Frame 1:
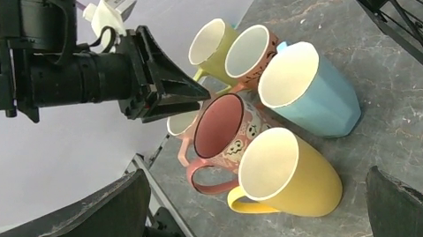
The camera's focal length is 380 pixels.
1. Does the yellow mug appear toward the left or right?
Right.
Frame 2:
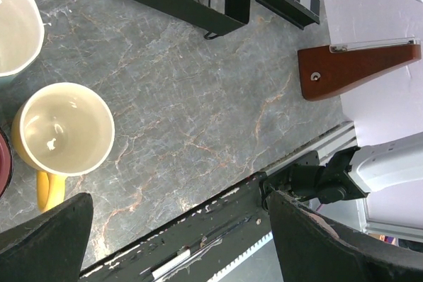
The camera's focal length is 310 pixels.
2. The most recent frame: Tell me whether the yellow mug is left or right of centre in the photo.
Left.
